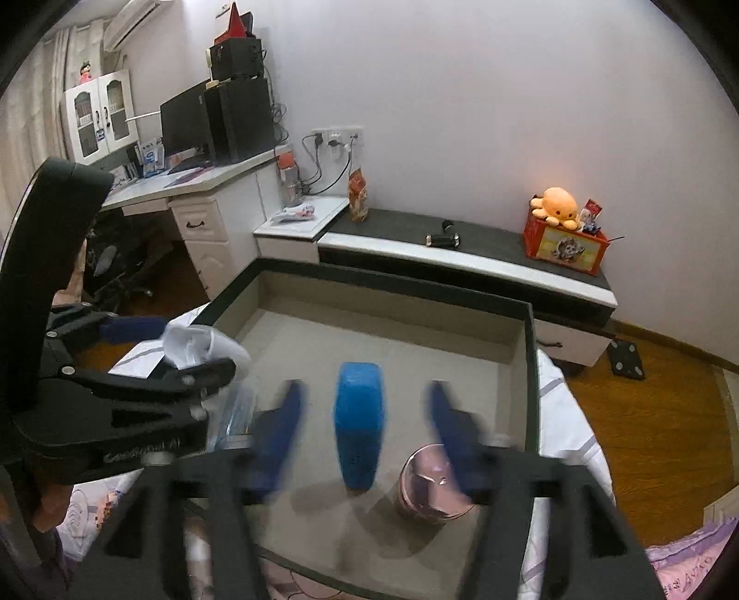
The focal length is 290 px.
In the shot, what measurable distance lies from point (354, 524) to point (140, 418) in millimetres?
144

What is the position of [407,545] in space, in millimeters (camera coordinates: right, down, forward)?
(27, 146, 136)

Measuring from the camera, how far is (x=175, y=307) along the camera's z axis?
1.45 metres

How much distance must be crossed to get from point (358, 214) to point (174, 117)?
3.969ft

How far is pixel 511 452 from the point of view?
6.6 cm

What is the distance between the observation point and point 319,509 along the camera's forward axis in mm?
157

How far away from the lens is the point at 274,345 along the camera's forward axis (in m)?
0.27

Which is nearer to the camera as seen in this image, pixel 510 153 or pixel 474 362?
pixel 474 362

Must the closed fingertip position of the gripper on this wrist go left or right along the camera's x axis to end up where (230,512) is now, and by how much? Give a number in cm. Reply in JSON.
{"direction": "left", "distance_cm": 3.1}

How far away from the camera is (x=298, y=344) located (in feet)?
0.87

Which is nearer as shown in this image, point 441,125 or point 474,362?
point 474,362

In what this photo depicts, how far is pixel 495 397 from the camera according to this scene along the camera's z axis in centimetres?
21.3

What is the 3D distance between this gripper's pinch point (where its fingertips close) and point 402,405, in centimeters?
9.7

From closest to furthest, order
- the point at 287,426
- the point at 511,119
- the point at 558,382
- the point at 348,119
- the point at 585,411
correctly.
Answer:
the point at 287,426 → the point at 558,382 → the point at 511,119 → the point at 585,411 → the point at 348,119

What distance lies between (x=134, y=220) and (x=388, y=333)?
6.451 feet

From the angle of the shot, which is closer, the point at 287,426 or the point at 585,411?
the point at 287,426

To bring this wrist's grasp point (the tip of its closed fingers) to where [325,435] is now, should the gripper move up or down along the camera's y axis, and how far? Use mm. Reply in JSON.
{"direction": "down", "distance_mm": 53}

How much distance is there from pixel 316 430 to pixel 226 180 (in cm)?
100.1

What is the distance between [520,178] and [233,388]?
3.933 ft

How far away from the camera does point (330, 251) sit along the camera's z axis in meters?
1.05

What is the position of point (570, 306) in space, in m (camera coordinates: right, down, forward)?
(0.743, -0.034, 0.830)

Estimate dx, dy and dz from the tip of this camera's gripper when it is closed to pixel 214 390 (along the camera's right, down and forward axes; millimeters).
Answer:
(-77, 1, -3)

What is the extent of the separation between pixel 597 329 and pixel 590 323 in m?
0.04

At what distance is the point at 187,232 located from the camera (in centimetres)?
99.8

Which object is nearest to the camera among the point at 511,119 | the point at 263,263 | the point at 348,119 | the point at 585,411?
the point at 263,263

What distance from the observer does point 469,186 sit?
103.4 cm

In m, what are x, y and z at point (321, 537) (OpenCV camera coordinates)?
(-0.028, 0.144, 0.142)
